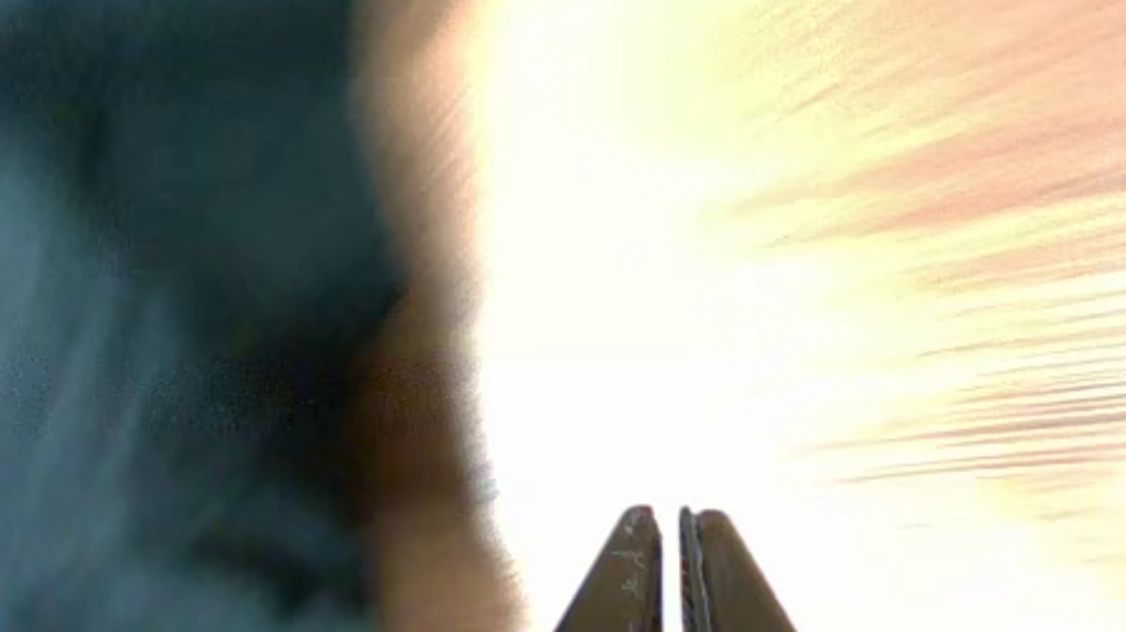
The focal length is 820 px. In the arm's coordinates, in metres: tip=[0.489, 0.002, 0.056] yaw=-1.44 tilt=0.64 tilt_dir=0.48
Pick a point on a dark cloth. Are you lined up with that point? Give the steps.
Dark cloth: pixel (146, 274)
Where the gripper would land, going straight down: (773, 480)
Gap right in the image ≈ -0.157 m
Gap up in the image ≈ 0.045 m
Image right, in the arm's axes = (cos(yaw), sin(yaw)) = (cos(-1.44), sin(-1.44)) = (0.130, -0.991)
Image up, in the arm's axes = (-sin(yaw), cos(yaw)) = (0.991, 0.130)
Move = gap right × image right + gap up × image up = -0.157 × (0.130, -0.991) + 0.045 × (0.991, 0.130) = (0.024, 0.161) m
Goal = tip + move = (0.489, 0.002) + (0.024, 0.161) = (0.513, 0.163) m
Length of the move = √(0.024² + 0.161²) = 0.163 m
Lined up (within 0.02 m)? 0.163 ≥ 0.02, so no
